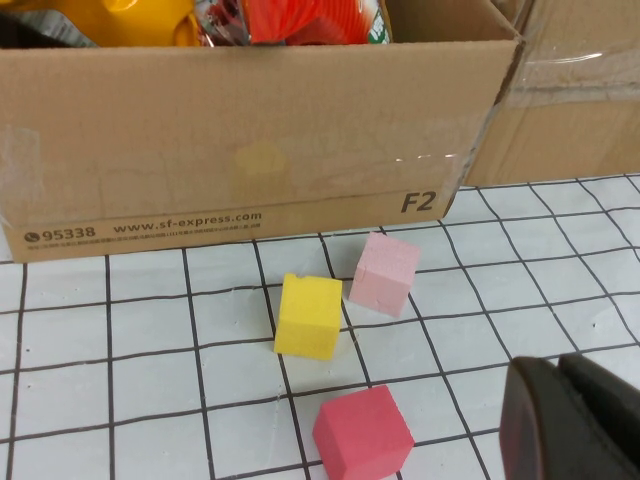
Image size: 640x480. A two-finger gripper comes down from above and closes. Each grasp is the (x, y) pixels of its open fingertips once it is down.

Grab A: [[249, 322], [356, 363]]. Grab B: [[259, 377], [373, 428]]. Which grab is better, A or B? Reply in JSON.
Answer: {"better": "A", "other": "misses"}

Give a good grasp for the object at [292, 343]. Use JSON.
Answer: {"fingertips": [[260, 319], [350, 333]]}

